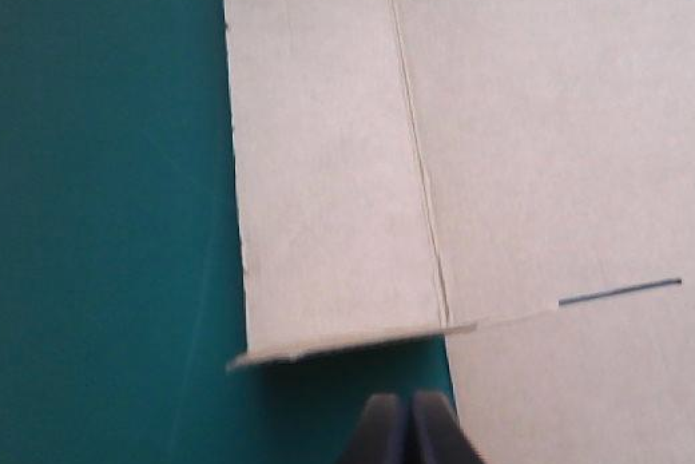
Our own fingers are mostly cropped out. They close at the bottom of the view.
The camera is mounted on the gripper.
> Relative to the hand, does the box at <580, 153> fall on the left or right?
right
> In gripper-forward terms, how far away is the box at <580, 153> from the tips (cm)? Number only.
25.2
